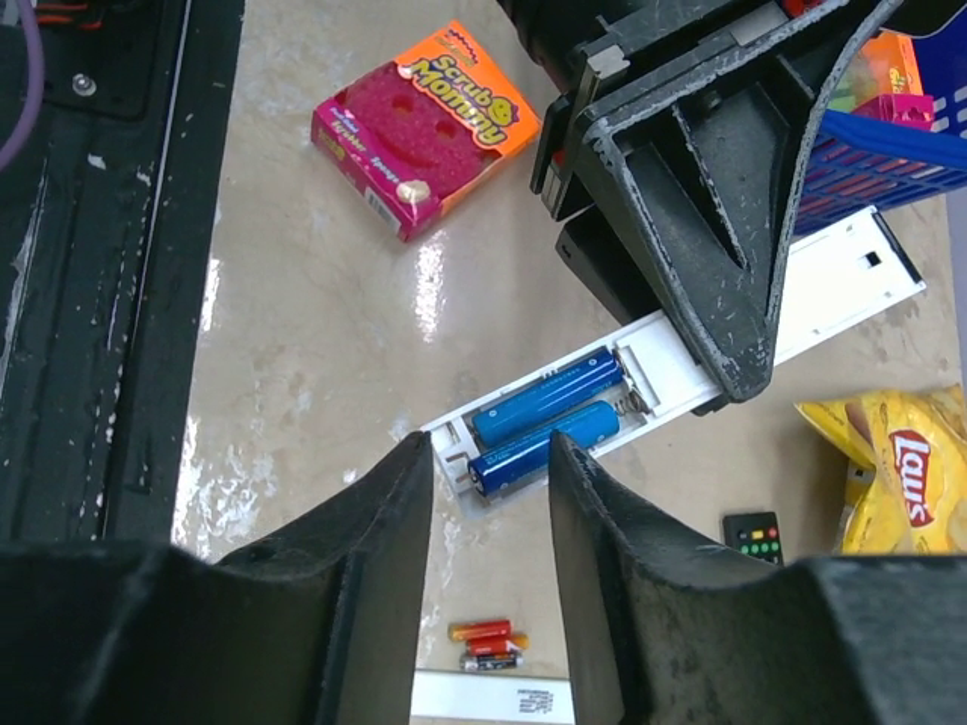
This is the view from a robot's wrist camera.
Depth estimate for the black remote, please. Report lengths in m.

0.477

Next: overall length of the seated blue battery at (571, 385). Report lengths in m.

0.043

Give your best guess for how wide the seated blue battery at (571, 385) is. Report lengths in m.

0.010

